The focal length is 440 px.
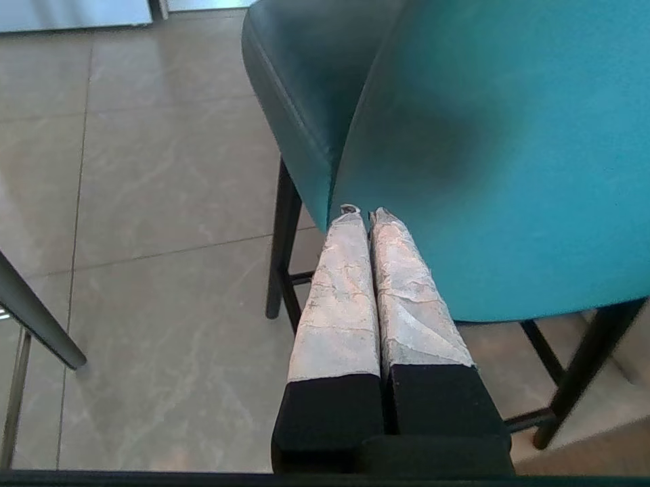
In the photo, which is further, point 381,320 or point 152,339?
point 152,339

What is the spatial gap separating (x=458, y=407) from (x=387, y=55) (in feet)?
0.465

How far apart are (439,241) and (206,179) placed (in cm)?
101.3

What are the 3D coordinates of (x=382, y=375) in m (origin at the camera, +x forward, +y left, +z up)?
(0.085, -0.011, -0.026)

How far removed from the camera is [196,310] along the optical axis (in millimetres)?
891

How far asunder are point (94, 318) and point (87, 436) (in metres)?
0.231

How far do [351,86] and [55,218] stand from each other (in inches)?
37.94

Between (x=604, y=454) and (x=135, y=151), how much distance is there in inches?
50.06

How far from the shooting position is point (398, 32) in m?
0.163

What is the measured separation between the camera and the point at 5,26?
149.0cm

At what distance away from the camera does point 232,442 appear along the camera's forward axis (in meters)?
0.729

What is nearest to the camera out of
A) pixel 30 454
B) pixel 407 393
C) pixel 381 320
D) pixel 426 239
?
pixel 407 393

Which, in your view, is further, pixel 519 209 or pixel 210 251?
pixel 210 251

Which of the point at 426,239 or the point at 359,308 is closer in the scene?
the point at 359,308

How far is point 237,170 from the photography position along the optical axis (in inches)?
46.48

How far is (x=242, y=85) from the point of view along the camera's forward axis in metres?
1.454

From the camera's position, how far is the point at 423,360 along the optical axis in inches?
3.21

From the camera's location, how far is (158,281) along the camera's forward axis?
931 millimetres

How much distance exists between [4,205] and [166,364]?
0.606 meters

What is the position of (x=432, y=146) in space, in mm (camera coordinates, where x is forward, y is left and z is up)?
(182, -45, 40)

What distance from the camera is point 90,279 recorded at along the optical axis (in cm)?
91.8

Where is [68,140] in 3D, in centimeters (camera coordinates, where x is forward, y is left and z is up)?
(121.0, 71.0, 28.6)

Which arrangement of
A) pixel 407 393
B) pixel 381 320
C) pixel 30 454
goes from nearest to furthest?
pixel 407 393 < pixel 381 320 < pixel 30 454
